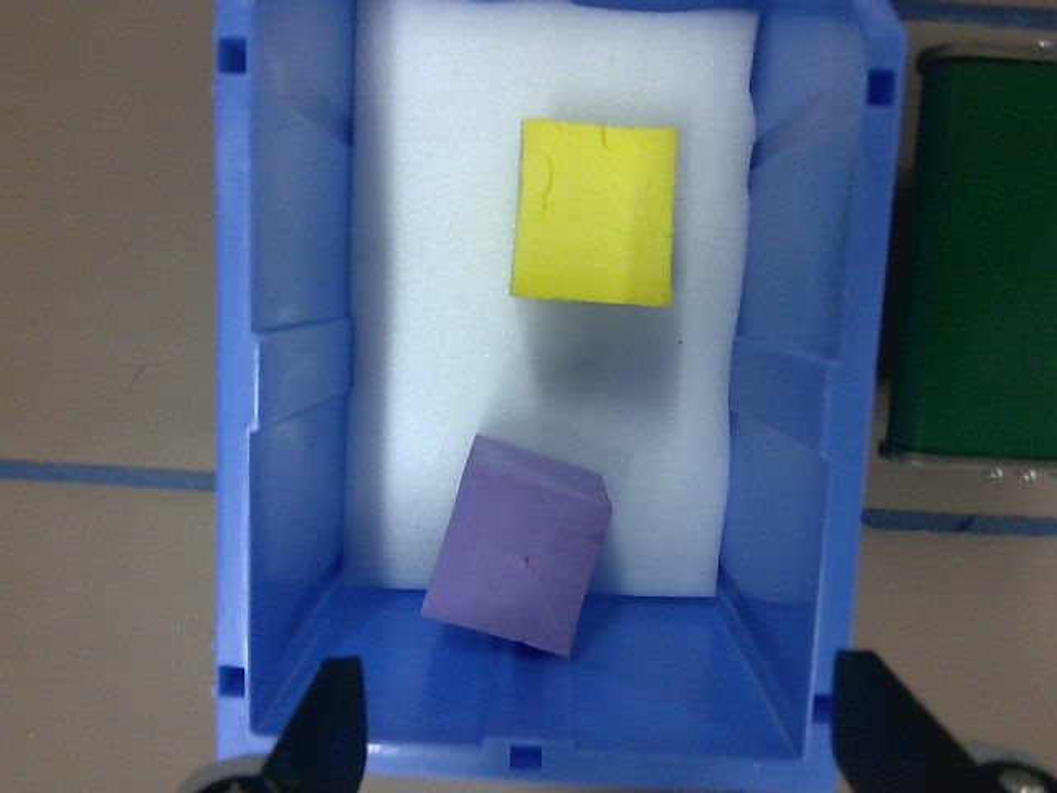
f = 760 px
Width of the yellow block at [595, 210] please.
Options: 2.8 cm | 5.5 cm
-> 5.5 cm
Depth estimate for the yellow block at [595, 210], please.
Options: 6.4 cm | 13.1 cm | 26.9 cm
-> 26.9 cm
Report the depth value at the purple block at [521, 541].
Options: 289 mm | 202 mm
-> 289 mm
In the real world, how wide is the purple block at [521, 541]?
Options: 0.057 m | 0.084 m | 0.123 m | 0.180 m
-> 0.057 m
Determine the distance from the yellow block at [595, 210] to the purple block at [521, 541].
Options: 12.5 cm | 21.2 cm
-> 12.5 cm
